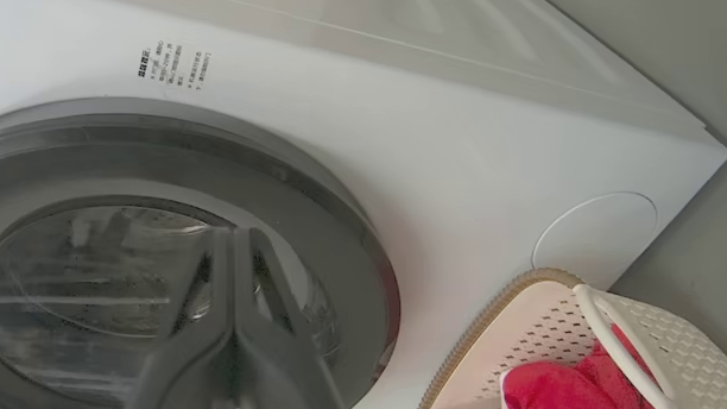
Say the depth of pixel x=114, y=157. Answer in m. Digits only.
0.366
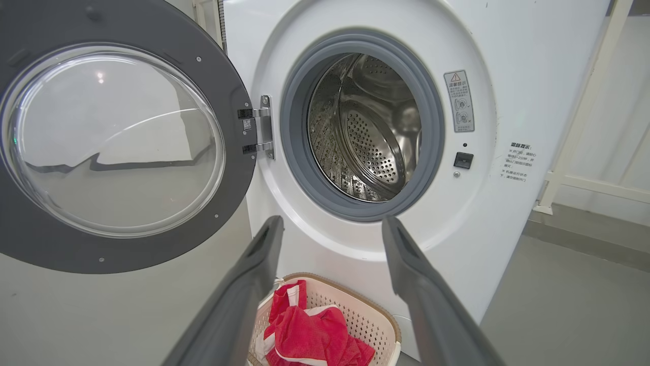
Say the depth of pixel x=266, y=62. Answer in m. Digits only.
0.507
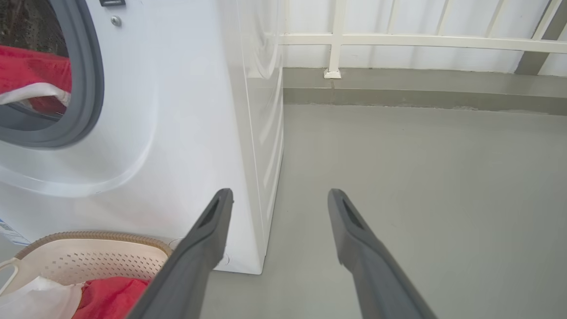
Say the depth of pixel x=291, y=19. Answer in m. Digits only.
1.073
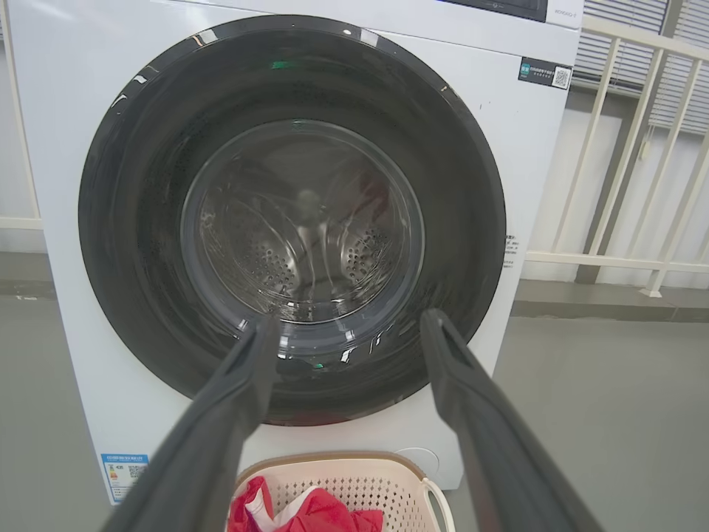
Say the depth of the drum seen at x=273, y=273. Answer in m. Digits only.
0.508
